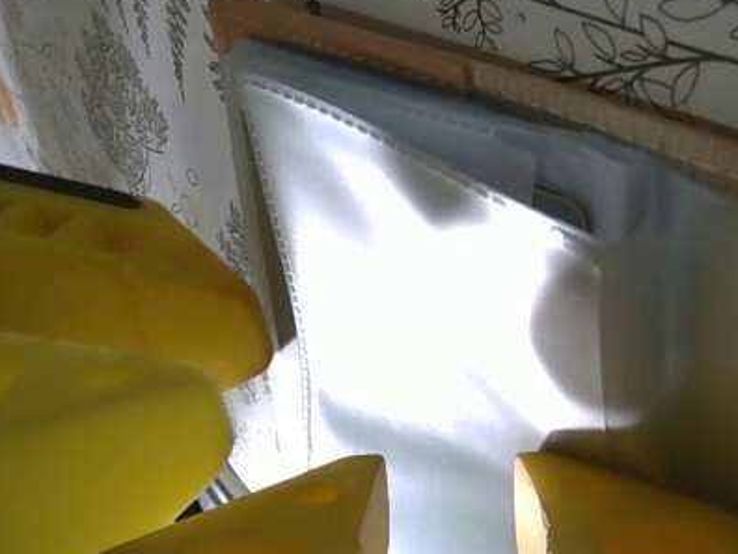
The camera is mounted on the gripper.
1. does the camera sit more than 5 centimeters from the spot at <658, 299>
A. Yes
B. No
A
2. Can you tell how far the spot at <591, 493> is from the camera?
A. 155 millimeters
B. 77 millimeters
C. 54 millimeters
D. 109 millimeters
B
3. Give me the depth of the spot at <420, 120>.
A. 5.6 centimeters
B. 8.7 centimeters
B
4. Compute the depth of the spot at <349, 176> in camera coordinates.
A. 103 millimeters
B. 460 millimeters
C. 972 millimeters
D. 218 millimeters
A
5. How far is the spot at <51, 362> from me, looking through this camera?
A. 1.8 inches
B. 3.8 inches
B
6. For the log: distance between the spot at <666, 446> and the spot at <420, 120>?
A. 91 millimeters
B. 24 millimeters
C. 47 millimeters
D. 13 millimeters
C
